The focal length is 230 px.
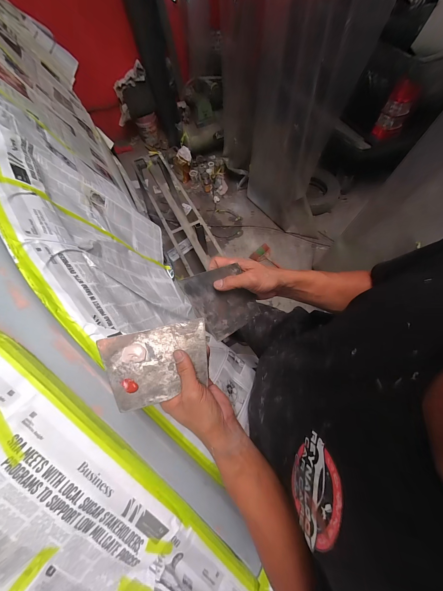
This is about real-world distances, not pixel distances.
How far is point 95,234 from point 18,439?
0.469 m

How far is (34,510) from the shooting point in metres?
0.316

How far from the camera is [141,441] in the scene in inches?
14.90

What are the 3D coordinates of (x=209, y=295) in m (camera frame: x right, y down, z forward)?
(-0.021, 0.000, 0.389)

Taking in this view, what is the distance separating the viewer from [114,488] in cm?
35.4

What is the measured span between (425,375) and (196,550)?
0.502 m

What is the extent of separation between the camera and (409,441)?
16.0 cm

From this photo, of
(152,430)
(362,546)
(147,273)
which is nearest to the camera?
(362,546)

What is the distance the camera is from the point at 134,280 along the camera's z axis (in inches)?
26.87

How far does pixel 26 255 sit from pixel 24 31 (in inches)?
86.70

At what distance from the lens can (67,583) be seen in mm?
330

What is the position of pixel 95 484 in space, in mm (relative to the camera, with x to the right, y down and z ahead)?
(-190, 284, 344)

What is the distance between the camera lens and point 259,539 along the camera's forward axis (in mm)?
275

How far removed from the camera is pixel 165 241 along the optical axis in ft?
8.707

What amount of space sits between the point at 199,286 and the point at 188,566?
0.487m

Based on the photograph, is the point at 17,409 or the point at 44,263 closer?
the point at 17,409

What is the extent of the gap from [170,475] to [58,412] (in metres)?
0.211

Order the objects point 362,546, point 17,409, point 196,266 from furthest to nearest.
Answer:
1. point 196,266
2. point 17,409
3. point 362,546

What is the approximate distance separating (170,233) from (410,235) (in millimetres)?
1941

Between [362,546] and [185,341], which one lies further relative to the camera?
[185,341]

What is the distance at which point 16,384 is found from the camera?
32.7 centimetres

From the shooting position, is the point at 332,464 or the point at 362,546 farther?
the point at 332,464

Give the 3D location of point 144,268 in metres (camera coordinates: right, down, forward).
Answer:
(-0.272, -0.094, 0.807)
